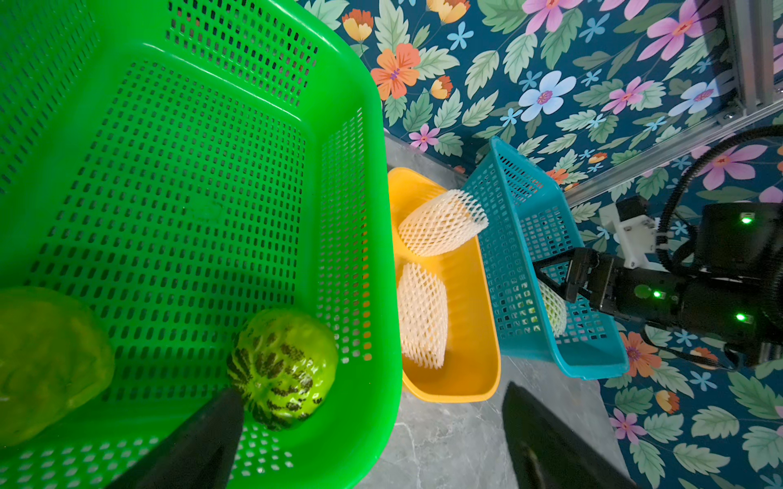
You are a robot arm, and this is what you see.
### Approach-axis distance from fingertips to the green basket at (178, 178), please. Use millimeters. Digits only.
174

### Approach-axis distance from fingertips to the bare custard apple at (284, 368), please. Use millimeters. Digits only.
56

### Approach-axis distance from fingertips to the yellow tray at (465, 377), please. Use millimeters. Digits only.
155

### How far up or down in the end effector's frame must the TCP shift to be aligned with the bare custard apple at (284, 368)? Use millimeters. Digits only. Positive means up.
-51

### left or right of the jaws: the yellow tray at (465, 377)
right

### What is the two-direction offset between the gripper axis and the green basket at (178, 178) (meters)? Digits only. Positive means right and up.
[-0.173, 0.030]

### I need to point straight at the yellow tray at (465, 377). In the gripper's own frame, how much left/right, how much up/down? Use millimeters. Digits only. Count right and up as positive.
[101, -180]

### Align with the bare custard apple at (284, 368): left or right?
left

